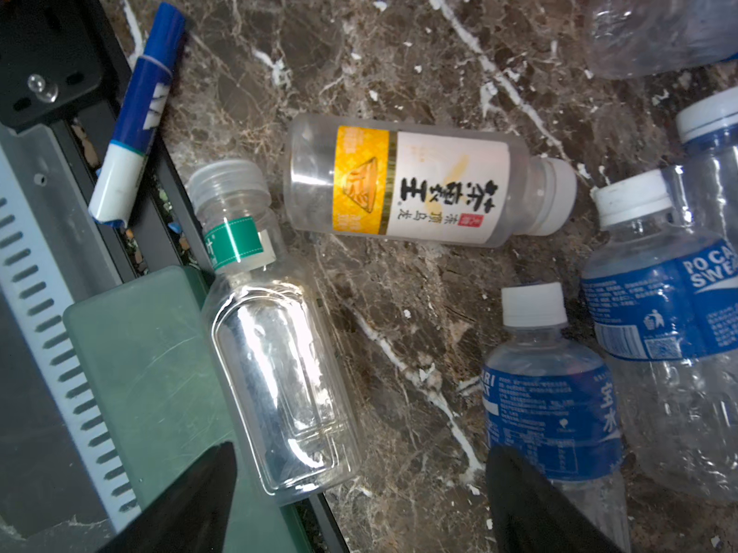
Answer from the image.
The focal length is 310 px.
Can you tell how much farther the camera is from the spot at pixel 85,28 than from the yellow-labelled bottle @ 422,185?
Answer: 3.7 cm
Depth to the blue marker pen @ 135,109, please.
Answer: 17.9 cm
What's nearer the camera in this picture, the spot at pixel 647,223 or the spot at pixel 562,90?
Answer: the spot at pixel 647,223
